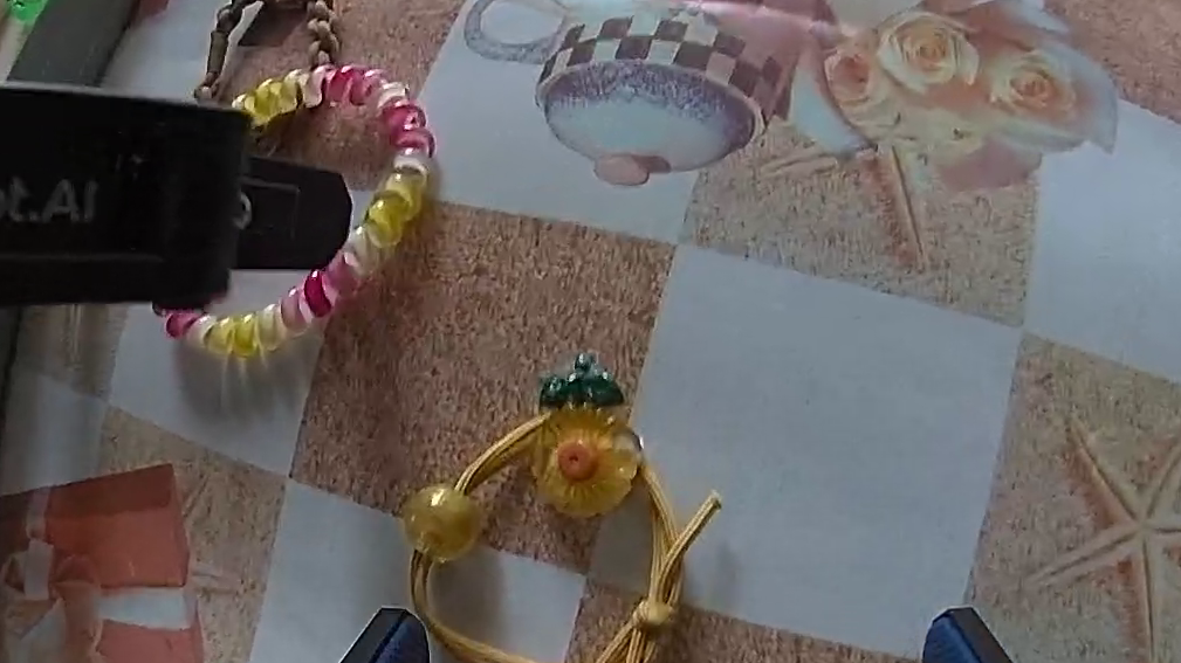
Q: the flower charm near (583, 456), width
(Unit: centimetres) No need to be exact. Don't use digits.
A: Two centimetres
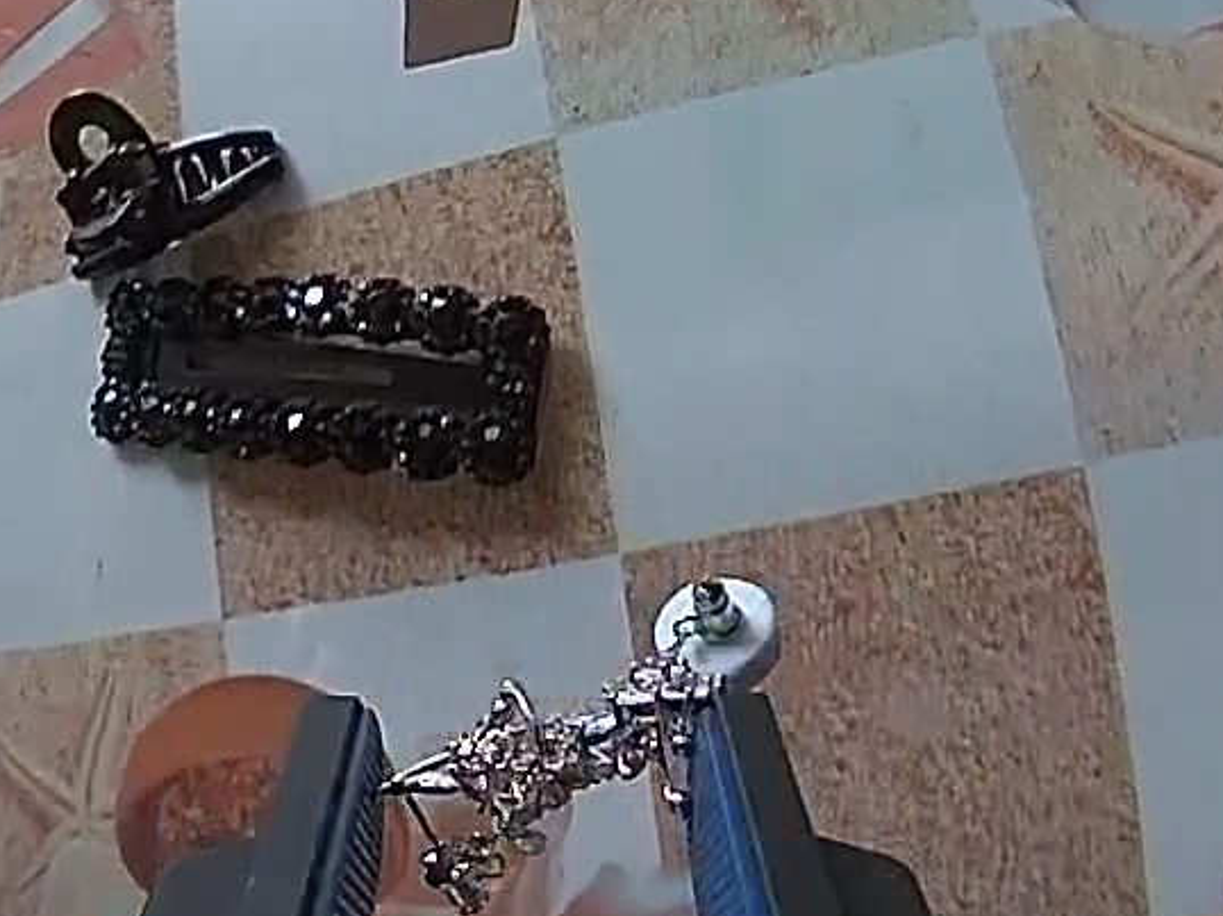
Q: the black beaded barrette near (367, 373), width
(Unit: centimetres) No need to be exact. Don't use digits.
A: Three centimetres
